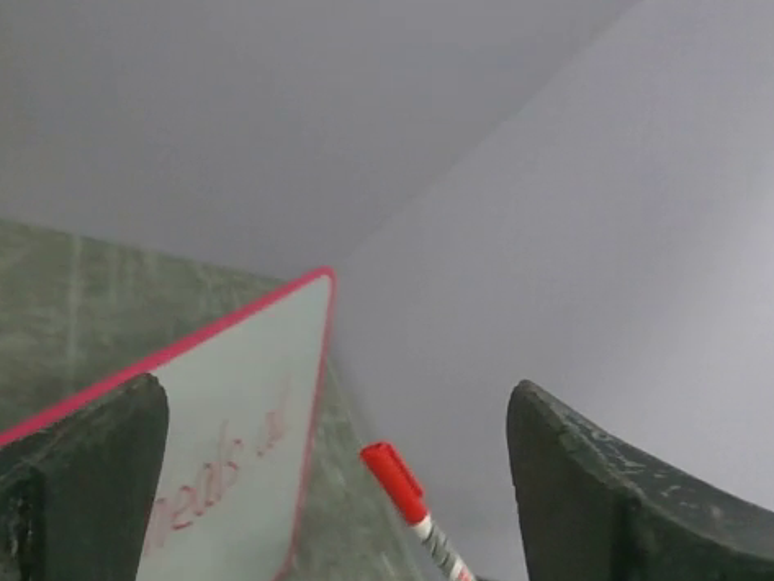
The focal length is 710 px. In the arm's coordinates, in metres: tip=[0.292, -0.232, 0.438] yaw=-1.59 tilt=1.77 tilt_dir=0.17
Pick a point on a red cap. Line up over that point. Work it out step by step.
Red cap: pixel (383, 460)
Where the gripper would land: below the picture
Offset right in the picture ~ 0.100 m
Offset up in the picture ~ 0.103 m
Picture right, in the arm's axes = (cos(yaw), sin(yaw)) = (cos(-1.59), sin(-1.59)) = (-0.019, -1.000)
Picture up, in the arm's axes = (-sin(yaw), cos(yaw)) = (1.000, -0.019)
Move = offset right * picture right + offset up * picture up = 0.100 * (-0.019, -1.000) + 0.103 * (1.000, -0.019) = (0.101, -0.102) m
Target = tip + move = (0.292, -0.232) + (0.101, -0.102) = (0.393, -0.334) m
Length of the move = sqrt(0.101**2 + (-0.102)**2) = 0.144 m
Lined up to begin with (within 0.02 m)? 0.144 >= 0.02, so no
